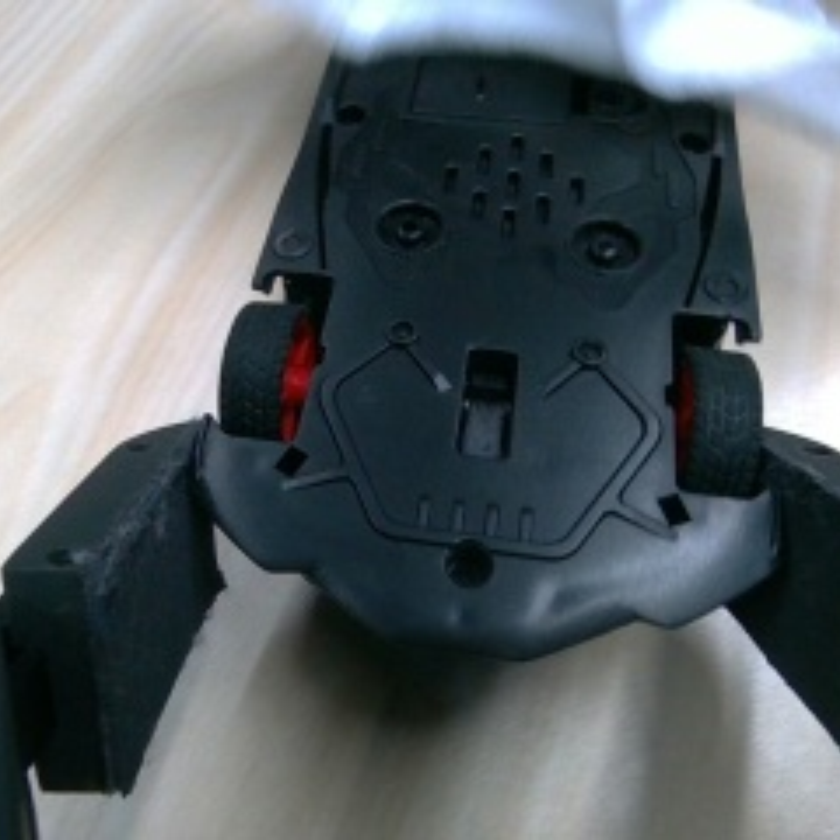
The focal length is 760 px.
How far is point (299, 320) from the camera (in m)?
0.087
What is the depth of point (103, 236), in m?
0.159
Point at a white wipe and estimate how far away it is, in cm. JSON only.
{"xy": [757, 54], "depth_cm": 9.6}
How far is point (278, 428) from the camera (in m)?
0.083
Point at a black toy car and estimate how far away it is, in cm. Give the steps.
Position in the image: (484, 446)
Opposite edges: (225, 357), (747, 357)
Size in pixels = 747 - 225 = 522 px
Actual size ~ 5.8 cm
Distance from the camera = focal length * actual size / size in pixels = 760 * 5.8 / 522 = 8.4 cm
